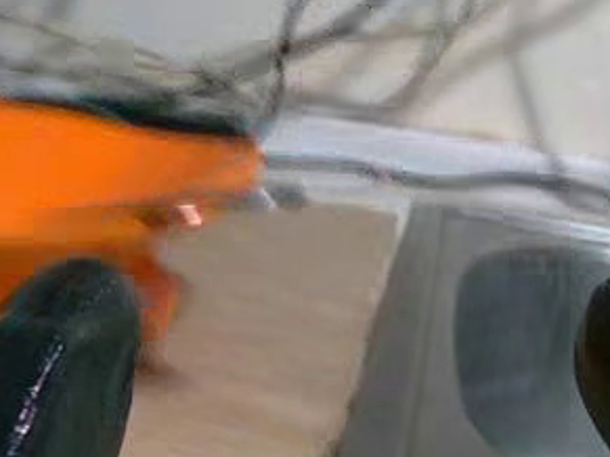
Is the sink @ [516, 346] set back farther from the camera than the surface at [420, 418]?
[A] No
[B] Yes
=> [B]
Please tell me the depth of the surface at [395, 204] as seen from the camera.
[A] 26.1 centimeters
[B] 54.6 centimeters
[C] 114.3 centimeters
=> [B]
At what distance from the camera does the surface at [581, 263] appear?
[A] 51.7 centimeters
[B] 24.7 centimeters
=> [A]
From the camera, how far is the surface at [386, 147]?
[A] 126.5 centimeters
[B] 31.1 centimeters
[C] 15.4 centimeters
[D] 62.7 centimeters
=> [D]
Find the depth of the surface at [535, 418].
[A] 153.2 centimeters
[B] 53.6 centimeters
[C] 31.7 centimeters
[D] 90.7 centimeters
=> [B]
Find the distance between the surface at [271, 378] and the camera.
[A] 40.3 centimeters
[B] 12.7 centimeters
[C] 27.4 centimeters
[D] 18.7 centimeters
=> [C]
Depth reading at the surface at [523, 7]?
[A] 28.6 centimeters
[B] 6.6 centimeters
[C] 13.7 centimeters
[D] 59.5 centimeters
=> [D]
